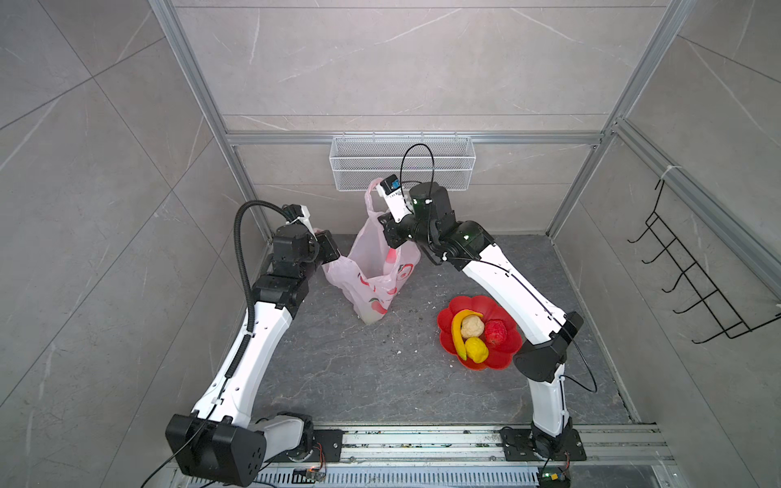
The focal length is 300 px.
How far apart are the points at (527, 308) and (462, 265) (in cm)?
12.8
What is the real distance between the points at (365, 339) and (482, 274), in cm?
54.8
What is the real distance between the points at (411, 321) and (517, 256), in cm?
50.9
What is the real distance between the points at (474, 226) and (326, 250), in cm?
32.5
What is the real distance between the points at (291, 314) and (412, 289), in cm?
59.5
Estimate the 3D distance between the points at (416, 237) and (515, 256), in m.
0.707
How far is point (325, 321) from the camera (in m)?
0.980
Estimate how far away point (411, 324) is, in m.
0.971
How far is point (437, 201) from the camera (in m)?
0.516
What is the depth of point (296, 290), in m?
0.523
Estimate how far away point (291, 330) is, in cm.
96.2
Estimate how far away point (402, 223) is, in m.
0.625
